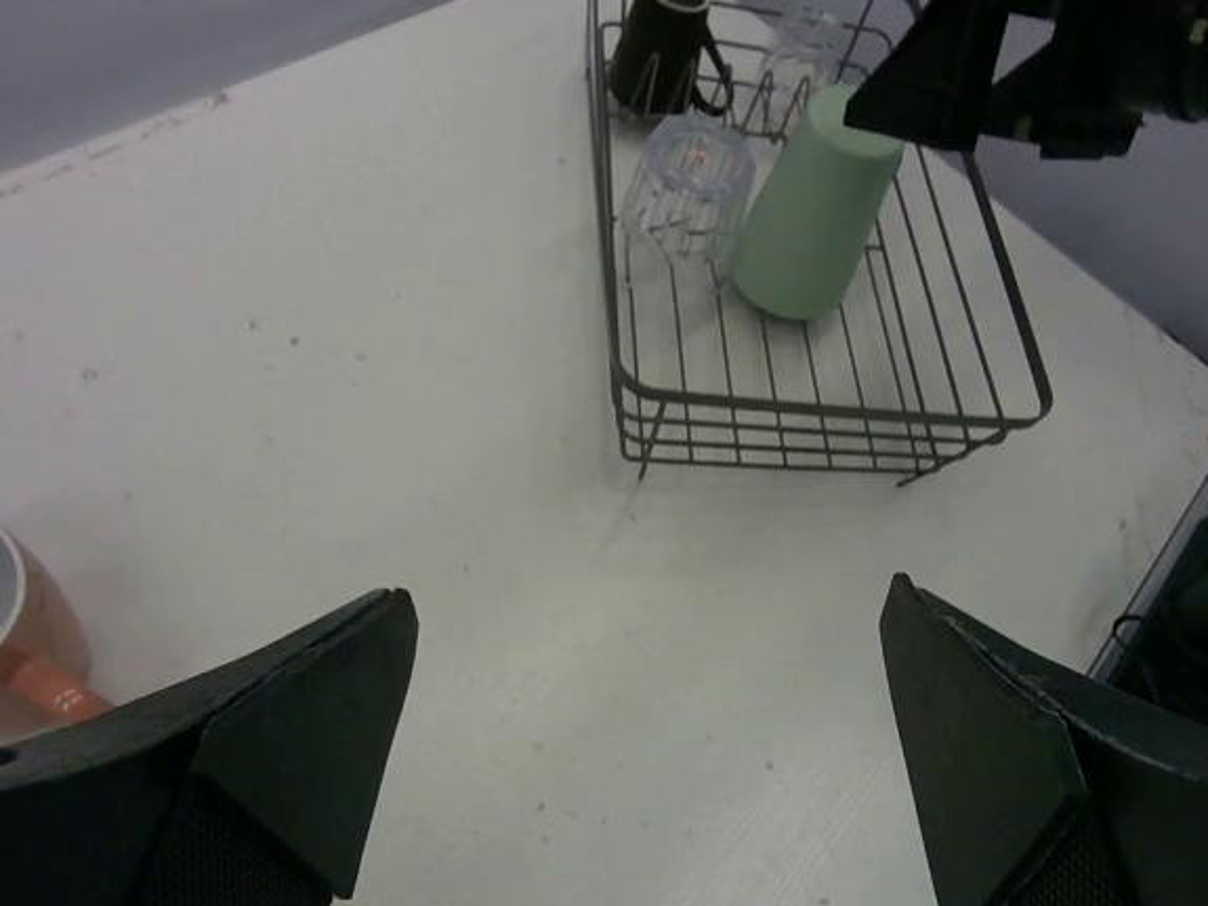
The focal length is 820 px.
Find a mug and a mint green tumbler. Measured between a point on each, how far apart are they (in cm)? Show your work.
Mug: pixel (664, 32), depth ≈ 56.6 cm
Mint green tumbler: pixel (805, 232), depth ≈ 50.0 cm
Gap across the image ≈ 18.5 cm
Depth gap = 56.6 - 50.0 = 6.6 cm
Distance = √(gap across the image² + depth gap²) = √(18.5² + 6.6²) = 19.6 cm
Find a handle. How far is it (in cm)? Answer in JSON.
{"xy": [38, 682], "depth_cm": 31.2}
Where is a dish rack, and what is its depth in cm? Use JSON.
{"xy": [921, 373], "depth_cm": 59.4}
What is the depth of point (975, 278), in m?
0.655
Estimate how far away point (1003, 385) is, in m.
0.609
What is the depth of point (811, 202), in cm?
48.2
